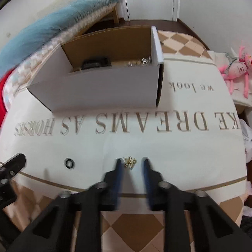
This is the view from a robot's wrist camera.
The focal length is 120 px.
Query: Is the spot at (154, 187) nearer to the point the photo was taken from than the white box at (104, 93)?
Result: yes
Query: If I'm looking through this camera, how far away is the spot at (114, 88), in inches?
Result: The spot at (114, 88) sits about 4.9 in away.
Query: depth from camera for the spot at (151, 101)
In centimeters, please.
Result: Around 14.3 cm.
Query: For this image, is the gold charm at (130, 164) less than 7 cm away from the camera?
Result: no
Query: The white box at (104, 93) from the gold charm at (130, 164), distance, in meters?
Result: 0.086 m or so.
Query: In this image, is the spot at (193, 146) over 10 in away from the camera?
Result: no
